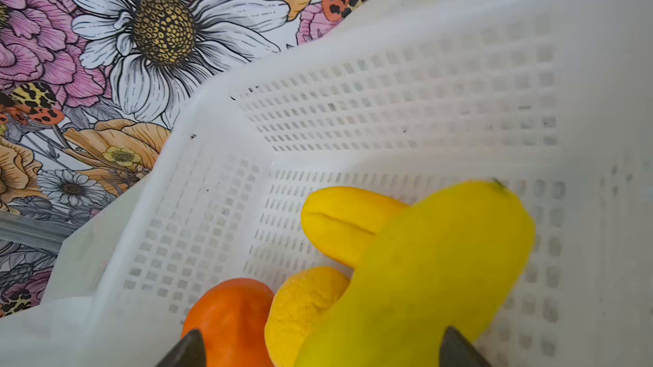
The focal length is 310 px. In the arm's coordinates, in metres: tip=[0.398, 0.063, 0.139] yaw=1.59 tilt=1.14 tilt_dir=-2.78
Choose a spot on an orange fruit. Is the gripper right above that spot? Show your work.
Orange fruit: pixel (230, 331)
Spot straight below the gripper: (445, 359)
Error right in the picture ≈ -0.119 m
Error up in the picture ≈ 0.017 m
Picture right, in the arm's axes = (cos(yaw), sin(yaw)) = (cos(1.59), sin(1.59)) = (-0.019, 1.000)
Picture up, in the arm's axes = (-sin(yaw), cos(yaw)) = (-1.000, -0.019)
Move = error right × picture right + error up × picture up = -0.119 × (-0.019, 1.000) + 0.017 × (-1.000, -0.019) = (-0.015, -0.119) m
Goal = tip + move = (0.398, 0.063) + (-0.015, -0.119) = (0.383, -0.056) m
Length of the move = √((-0.015)² + (-0.119)²) = 0.120 m
Lined up (within 0.02 m)? 0.120 ≥ 0.02, so no
